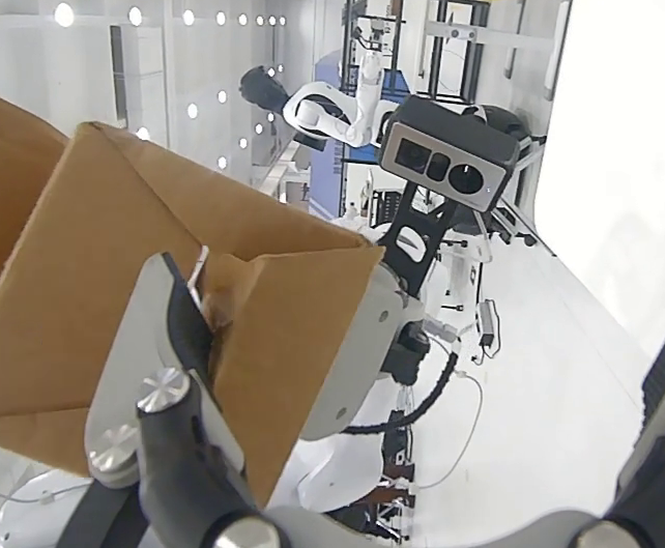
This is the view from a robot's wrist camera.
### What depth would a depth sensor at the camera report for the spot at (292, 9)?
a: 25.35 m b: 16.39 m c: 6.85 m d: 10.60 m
c

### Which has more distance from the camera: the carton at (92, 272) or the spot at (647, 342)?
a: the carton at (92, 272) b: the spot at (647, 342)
b

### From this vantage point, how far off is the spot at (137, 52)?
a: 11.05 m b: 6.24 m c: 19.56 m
b

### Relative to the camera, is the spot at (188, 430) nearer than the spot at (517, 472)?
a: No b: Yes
b

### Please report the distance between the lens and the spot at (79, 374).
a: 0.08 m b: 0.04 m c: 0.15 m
c

